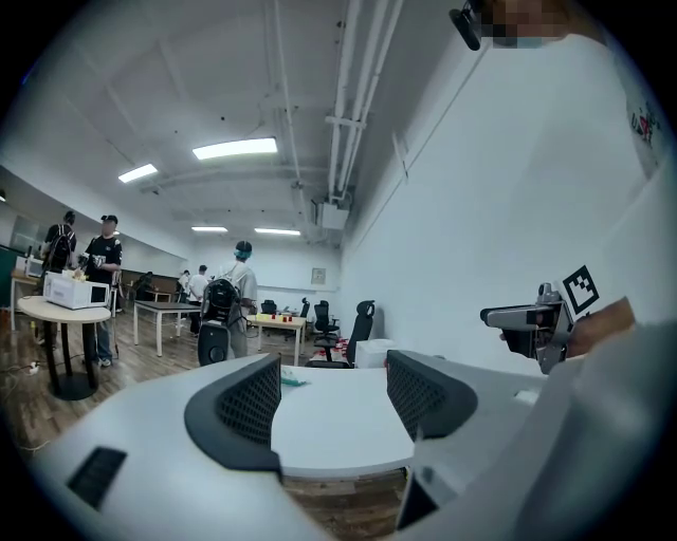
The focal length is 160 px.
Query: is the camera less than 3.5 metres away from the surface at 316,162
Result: Yes
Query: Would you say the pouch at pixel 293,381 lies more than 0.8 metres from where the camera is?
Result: No
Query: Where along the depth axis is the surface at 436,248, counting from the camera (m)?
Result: 0.81 metres
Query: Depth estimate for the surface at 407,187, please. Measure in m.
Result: 1.15 metres
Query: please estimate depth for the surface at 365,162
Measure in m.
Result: 2.41 metres
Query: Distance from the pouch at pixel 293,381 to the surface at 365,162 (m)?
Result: 3.07 metres
